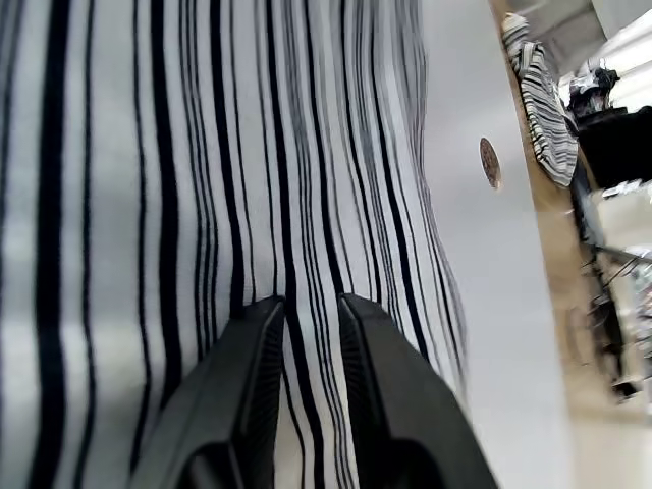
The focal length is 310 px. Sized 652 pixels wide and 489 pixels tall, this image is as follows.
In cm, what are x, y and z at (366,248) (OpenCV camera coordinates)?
(1.8, -0.8, 13.5)

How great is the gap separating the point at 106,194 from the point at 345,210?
83 millimetres

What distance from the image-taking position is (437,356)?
15.5cm

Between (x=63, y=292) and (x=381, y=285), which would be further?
(x=381, y=285)

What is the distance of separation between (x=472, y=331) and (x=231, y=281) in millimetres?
143

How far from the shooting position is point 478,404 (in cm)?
17.0

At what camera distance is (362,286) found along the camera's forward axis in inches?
5.17

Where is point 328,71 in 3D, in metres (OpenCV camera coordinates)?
(0.002, -0.083, 0.132)

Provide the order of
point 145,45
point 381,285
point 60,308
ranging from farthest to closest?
point 381,285, point 145,45, point 60,308

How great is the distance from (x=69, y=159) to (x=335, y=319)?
9.3cm

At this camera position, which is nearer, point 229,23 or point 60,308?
point 60,308

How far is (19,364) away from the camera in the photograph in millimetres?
63

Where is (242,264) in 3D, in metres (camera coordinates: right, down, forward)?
(-0.025, -0.001, 0.097)

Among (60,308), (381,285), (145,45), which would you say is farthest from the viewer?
(381,285)

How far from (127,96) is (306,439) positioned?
0.395 ft

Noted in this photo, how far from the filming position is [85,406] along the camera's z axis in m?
0.066

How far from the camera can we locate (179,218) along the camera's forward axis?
87 millimetres

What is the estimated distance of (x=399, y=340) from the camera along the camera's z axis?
73 mm

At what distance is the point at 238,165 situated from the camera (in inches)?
4.06

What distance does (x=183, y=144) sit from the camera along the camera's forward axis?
0.094m

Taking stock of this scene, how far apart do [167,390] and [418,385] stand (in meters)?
0.061

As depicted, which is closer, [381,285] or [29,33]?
[29,33]

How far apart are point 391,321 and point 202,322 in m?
0.051
